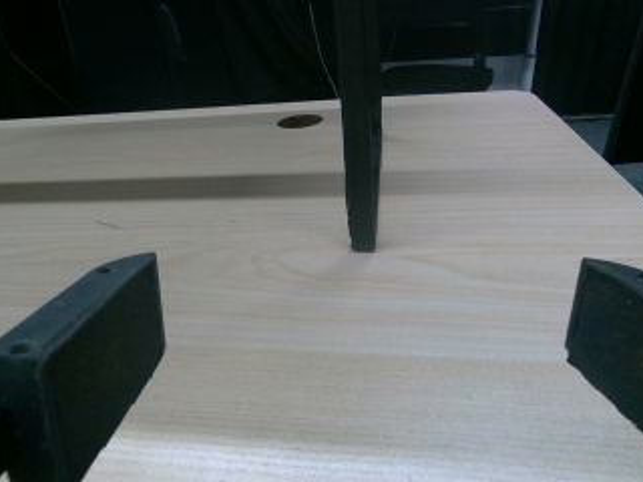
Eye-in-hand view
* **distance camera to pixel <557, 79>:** 206.8 centimetres.
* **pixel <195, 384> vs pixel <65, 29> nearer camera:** Pixel <195, 384>.
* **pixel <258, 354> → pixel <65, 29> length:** 176.2 centimetres.
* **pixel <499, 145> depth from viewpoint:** 42.7 centimetres.
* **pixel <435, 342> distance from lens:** 21.4 centimetres.
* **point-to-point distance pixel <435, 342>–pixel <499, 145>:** 28.3 centimetres.
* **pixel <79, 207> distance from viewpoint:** 38.1 centimetres.
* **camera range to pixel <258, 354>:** 21.6 centimetres.
